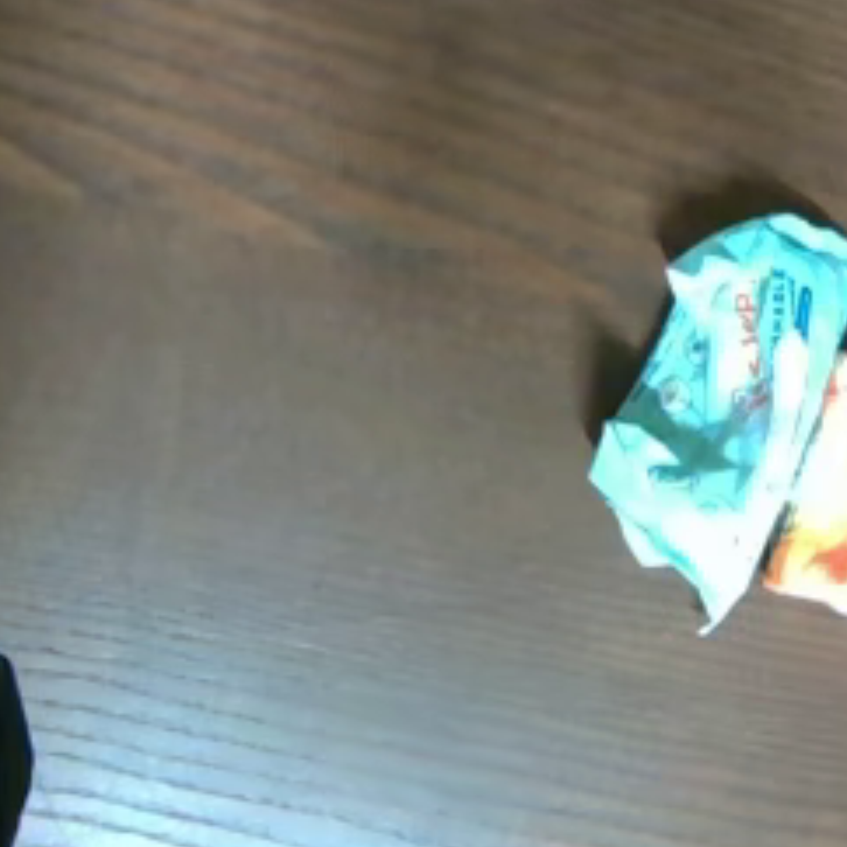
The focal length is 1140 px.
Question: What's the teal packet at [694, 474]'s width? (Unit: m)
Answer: 0.048m, roughly.

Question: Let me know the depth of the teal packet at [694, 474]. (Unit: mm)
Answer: The teal packet at [694, 474] sits about 314mm away.

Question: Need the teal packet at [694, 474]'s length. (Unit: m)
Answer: Around 0.109m long.

